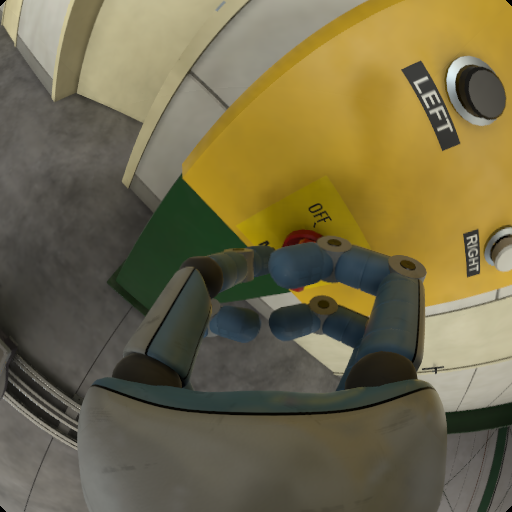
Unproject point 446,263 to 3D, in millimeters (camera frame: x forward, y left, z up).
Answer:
(109, -132, -5)

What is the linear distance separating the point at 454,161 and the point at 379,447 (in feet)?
0.401

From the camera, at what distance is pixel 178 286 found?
67 millimetres

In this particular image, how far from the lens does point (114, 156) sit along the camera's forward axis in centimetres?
102.0

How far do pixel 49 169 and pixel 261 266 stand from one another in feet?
4.518

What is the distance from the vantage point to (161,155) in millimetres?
806

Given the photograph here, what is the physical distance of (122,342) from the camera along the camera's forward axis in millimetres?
857

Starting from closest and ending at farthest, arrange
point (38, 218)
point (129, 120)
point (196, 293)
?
point (196, 293) < point (38, 218) < point (129, 120)

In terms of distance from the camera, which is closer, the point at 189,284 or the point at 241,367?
the point at 189,284

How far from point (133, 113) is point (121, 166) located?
450mm

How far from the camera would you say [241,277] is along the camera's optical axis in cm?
10.3

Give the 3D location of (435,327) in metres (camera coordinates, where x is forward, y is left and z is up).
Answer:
(0.850, -0.987, -0.393)

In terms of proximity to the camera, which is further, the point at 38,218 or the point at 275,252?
the point at 38,218

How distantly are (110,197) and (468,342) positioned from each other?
7.578ft

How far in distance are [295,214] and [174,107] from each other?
767 millimetres

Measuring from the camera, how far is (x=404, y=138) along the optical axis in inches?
3.00

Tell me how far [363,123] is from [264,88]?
0.053 meters

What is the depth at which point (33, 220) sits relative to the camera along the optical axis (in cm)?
65.0

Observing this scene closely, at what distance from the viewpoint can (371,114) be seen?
0.250ft

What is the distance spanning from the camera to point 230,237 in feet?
0.983

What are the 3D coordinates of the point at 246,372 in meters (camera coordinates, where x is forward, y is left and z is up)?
(1.279, 0.063, -0.768)

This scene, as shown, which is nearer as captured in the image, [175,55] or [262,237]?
[262,237]

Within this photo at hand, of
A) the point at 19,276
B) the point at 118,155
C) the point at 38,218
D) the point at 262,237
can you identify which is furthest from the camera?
the point at 118,155
